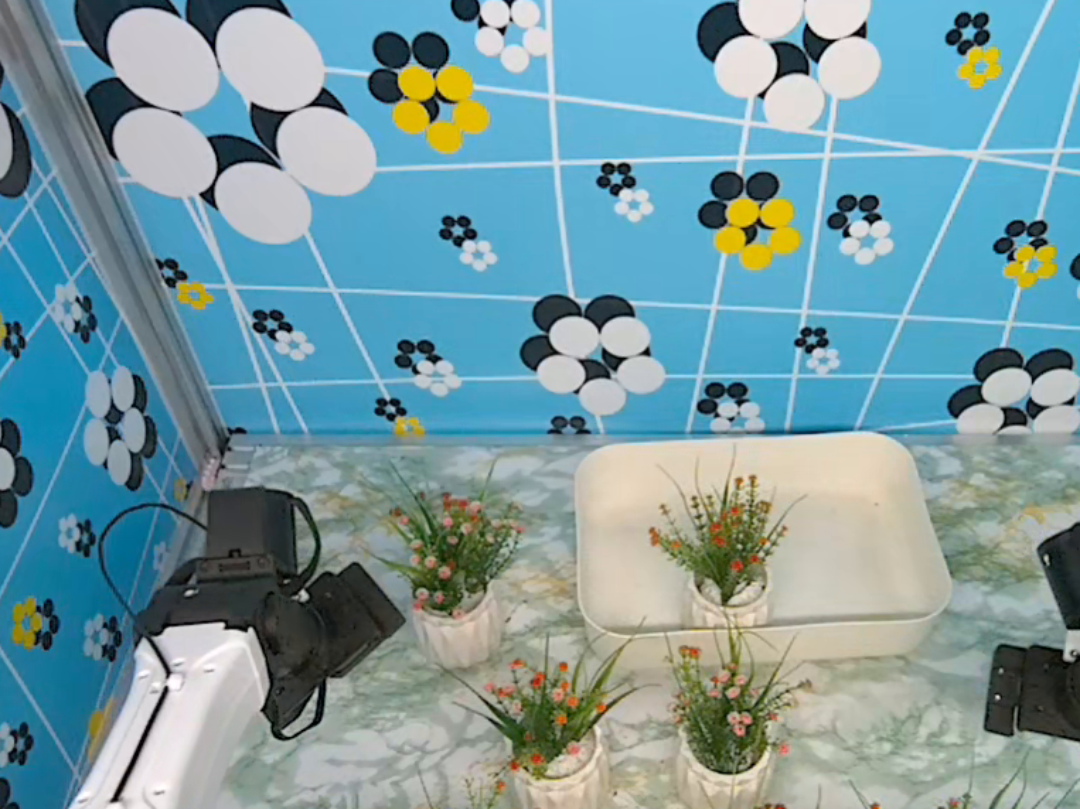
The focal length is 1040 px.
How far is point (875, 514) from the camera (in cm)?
116.3
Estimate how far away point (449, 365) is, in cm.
119.2
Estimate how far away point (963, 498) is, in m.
1.18
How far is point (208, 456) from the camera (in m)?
1.26
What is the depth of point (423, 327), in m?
1.15
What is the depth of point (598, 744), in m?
0.89
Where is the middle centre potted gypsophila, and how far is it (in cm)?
(728, 703), 86.2 cm
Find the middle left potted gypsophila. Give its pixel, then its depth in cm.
(551, 714), 84.9 cm
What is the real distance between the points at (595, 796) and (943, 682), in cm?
36.7
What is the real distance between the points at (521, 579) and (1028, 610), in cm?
52.8
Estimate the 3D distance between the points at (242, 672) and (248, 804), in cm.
41.4
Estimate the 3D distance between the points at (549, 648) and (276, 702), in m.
0.32
